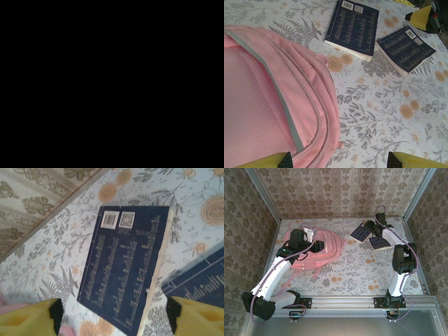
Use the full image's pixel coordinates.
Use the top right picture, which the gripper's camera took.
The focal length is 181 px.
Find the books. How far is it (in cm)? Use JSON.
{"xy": [352, 27], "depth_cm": 49.1}
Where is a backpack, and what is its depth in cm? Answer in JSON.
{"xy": [243, 99], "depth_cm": 23.1}
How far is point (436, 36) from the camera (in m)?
0.672
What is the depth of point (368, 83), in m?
0.454
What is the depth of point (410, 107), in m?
0.474
